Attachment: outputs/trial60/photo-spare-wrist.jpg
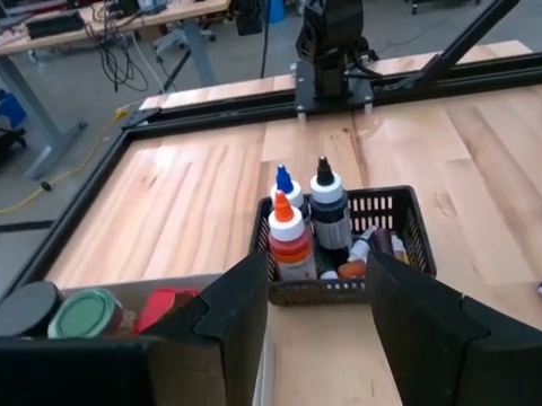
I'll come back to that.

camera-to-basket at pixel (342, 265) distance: 33.0 centimetres
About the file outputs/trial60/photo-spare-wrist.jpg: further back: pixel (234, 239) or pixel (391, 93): pixel (391, 93)
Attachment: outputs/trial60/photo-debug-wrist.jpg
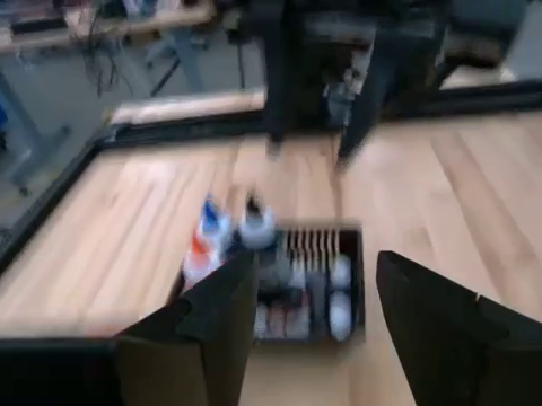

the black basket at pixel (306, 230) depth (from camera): 33.9 centimetres
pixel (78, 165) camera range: 57.9 centimetres
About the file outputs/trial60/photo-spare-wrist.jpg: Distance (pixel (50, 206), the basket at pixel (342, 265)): 224.4 centimetres
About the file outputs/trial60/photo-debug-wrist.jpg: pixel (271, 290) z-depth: 31.7 centimetres
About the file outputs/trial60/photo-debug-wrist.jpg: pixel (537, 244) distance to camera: 34.2 centimetres
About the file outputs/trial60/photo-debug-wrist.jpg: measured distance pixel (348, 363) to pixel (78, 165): 50.1 centimetres
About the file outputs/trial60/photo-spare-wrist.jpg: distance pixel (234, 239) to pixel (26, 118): 329.6 centimetres
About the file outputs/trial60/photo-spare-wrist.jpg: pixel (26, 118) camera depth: 300.3 centimetres
